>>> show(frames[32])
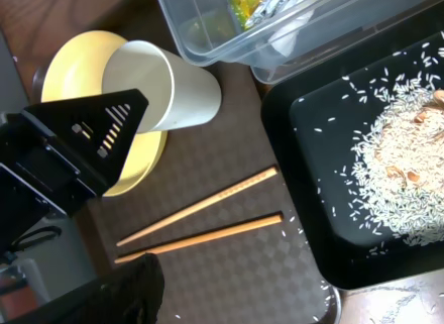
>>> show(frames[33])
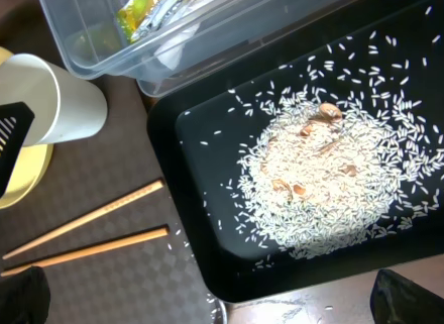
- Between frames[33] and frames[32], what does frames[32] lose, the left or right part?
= right
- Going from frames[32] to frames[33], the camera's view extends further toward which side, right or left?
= right
